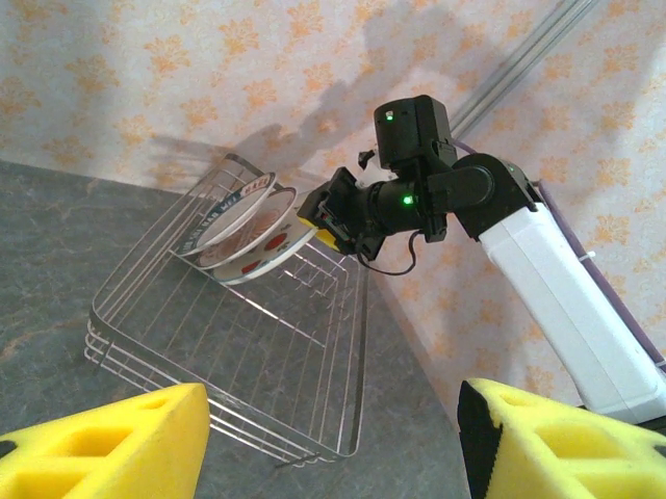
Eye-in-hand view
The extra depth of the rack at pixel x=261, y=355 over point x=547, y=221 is 25.3 cm.
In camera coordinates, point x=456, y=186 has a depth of 35.1 cm.
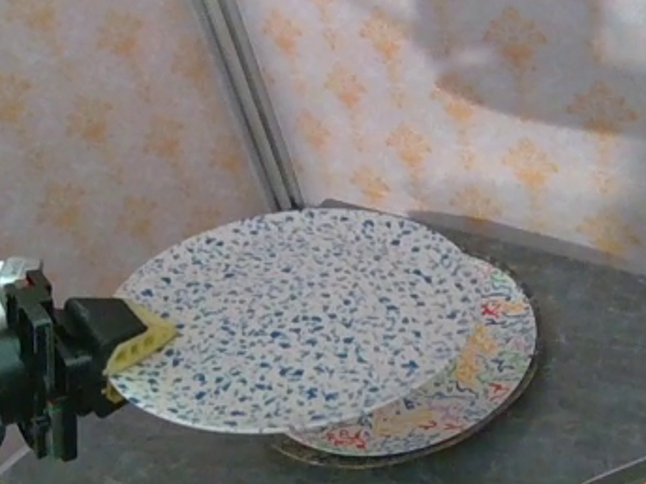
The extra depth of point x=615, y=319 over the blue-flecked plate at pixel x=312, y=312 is 14.8 cm.
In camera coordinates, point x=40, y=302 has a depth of 41.2 cm.
